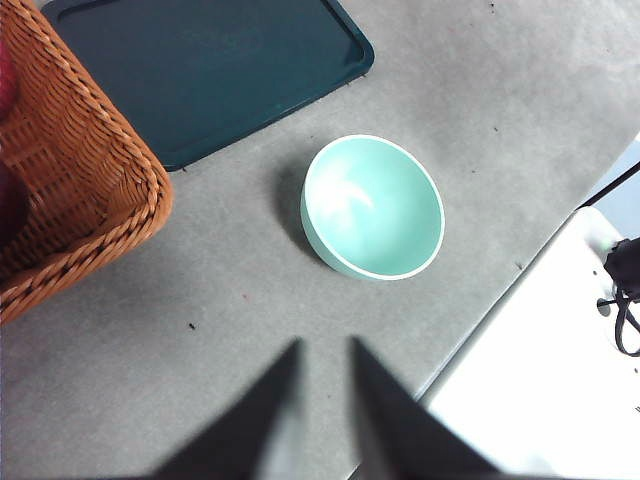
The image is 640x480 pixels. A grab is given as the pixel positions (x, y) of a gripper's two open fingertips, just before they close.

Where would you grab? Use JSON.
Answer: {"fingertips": [[369, 216], [431, 274]]}

